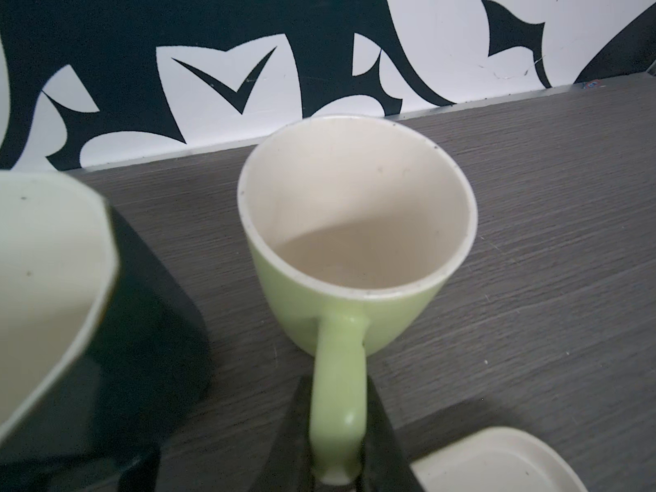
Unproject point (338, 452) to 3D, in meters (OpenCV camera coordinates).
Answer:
(0.002, 0.045, 0.067)

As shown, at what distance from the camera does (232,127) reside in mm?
284

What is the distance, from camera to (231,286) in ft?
0.629

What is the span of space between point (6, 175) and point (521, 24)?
42.0cm

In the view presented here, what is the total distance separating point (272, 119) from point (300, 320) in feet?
0.827

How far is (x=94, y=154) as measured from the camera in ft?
0.878

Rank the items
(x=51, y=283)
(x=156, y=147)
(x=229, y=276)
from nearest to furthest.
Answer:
(x=51, y=283) → (x=229, y=276) → (x=156, y=147)

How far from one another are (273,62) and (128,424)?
0.867 ft

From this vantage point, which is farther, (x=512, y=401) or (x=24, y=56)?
(x=24, y=56)

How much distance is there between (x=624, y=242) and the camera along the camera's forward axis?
0.216 metres

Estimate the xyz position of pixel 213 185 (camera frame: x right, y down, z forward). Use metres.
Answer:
(-0.098, -0.050, 0.238)

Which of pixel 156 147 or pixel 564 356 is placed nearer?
pixel 564 356

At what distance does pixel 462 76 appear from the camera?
31.3 cm

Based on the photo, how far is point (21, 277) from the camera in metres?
0.100

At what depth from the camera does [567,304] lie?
0.621 ft

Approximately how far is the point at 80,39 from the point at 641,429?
435 millimetres

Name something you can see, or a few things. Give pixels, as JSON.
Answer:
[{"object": "light green mug", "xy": [354, 222]}]

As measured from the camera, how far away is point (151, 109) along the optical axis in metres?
0.251
